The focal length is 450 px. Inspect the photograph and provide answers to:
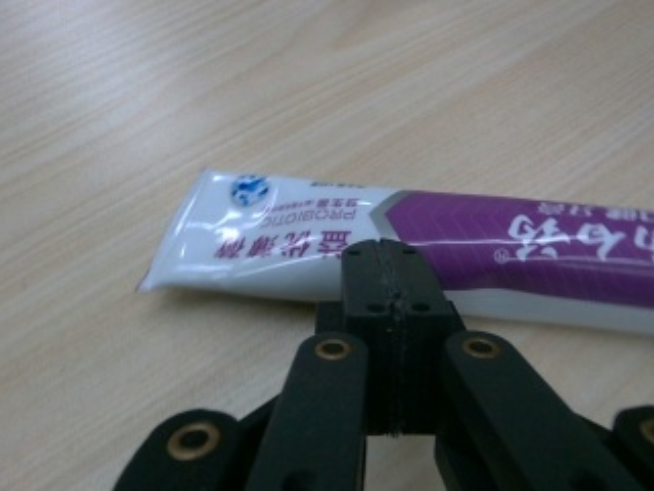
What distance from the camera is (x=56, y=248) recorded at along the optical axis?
14.5 centimetres

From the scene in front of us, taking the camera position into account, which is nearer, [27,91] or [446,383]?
[446,383]

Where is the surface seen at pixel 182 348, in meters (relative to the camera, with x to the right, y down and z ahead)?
(-0.040, 0.029, 0.124)

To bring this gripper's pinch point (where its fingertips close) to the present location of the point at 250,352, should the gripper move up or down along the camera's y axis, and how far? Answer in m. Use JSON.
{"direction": "down", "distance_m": 0.022}

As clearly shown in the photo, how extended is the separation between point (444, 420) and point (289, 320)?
0.058m

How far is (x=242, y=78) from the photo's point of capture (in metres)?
0.175

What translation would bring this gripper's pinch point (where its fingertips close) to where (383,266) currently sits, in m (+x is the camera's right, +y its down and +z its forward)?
(-0.002, -0.003, -0.022)

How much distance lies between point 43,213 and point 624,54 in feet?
0.705

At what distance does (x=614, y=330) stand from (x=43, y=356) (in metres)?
0.155

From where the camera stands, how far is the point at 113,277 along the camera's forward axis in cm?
13.7

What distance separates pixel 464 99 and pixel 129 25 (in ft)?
0.496

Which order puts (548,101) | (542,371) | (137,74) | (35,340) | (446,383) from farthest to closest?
(137,74) > (548,101) > (35,340) > (542,371) > (446,383)

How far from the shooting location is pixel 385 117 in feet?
0.515

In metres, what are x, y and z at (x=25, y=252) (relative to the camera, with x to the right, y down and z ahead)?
(-0.097, 0.002, 0.146)

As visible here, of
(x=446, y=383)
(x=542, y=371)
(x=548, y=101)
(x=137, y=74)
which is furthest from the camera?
(x=137, y=74)

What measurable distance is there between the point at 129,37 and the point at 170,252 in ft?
0.402

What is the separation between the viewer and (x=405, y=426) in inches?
3.07

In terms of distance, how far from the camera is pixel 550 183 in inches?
5.36

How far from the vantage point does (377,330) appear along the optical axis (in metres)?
0.076

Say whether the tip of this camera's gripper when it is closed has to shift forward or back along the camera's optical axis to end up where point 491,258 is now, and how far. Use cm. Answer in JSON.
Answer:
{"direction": "back", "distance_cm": 1.9}

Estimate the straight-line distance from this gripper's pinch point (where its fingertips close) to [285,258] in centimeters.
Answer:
2.5

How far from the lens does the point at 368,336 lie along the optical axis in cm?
7.7

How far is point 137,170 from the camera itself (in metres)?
0.157

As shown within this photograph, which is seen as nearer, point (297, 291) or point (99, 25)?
point (297, 291)

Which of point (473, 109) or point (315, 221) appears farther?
point (473, 109)

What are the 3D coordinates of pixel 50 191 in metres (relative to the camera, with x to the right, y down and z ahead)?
(-0.096, -0.019, 0.157)

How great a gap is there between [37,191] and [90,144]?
25 millimetres
